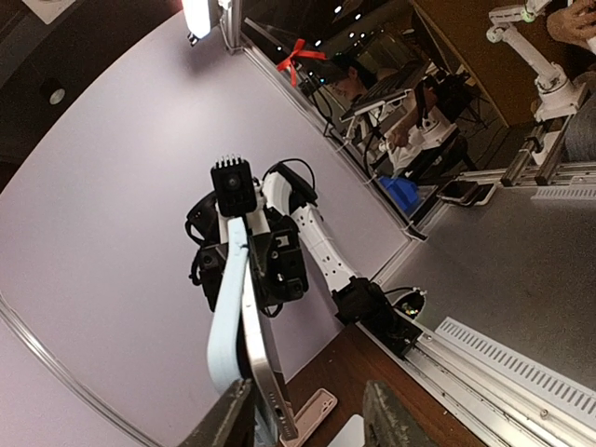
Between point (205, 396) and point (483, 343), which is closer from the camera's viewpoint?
point (483, 343)

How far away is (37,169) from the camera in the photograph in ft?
2.05

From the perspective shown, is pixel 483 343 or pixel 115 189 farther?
pixel 115 189

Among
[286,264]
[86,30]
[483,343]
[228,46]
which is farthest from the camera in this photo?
[86,30]

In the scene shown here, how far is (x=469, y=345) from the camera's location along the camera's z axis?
1.466 feet

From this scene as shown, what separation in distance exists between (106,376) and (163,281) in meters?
0.36

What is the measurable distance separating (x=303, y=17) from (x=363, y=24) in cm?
82.6

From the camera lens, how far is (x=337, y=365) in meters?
0.68

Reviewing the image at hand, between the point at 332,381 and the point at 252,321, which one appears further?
the point at 332,381

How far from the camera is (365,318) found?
607 mm

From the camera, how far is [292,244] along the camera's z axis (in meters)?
0.30

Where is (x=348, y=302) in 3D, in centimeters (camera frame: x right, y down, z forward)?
(8.0, 13.1, 58.1)

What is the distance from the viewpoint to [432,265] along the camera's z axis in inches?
27.59

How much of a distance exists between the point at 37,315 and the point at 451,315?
1.06 meters

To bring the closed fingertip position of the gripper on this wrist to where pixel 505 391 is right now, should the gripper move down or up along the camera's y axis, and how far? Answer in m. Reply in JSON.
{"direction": "down", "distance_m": 0.163}

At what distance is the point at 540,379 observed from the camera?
0.30 metres

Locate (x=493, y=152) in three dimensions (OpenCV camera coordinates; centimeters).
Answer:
(170.2, -73.8, 246.1)

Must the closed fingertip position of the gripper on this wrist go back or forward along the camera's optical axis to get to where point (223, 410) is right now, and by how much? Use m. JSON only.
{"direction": "back", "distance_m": 0.022}

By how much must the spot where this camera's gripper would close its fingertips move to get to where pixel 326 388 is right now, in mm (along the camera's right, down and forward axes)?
(42, 289, 538)

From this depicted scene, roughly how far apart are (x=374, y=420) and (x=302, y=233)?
1.858ft

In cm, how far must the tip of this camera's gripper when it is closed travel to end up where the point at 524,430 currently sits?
37.0

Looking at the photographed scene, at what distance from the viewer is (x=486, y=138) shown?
9.122 ft

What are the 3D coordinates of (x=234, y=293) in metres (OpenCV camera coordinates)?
(-0.032, 0.027, 0.136)

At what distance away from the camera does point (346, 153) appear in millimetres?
788

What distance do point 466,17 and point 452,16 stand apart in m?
0.14

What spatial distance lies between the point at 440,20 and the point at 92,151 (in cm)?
291.5

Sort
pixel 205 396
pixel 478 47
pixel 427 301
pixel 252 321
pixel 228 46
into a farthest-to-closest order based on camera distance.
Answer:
1. pixel 478 47
2. pixel 205 396
3. pixel 228 46
4. pixel 427 301
5. pixel 252 321
